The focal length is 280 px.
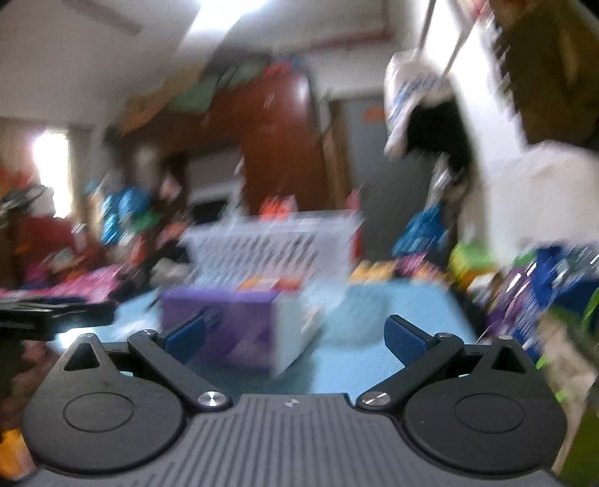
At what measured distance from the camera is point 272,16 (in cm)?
232.7

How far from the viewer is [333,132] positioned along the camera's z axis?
2.796 m

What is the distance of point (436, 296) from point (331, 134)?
2.711 m

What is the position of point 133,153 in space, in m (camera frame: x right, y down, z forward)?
(-2.184, -1.327, 3.118)

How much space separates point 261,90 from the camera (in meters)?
2.477

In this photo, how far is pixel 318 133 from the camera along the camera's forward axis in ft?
8.656

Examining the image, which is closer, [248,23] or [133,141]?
[248,23]

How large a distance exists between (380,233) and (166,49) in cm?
345.1

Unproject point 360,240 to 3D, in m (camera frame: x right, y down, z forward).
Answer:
(0.644, -0.117, 2.748)

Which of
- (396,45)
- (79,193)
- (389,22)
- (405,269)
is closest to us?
(405,269)

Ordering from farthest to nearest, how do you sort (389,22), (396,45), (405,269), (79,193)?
1. (79,193)
2. (396,45)
3. (389,22)
4. (405,269)

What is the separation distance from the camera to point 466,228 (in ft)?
4.735

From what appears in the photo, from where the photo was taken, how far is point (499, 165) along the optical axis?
0.883 metres

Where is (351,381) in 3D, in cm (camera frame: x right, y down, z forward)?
(5.2, 12.2, 23.9)

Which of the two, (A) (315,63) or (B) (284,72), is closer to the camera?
(B) (284,72)

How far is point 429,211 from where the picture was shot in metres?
1.708

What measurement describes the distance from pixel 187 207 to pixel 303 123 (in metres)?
1.850

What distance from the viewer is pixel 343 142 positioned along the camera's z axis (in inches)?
108.60

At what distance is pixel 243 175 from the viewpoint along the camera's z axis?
2.702 metres

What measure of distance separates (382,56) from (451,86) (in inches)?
76.97

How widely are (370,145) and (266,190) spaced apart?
113.1cm

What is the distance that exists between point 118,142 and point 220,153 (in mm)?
1649

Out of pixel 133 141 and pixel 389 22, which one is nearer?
pixel 389 22
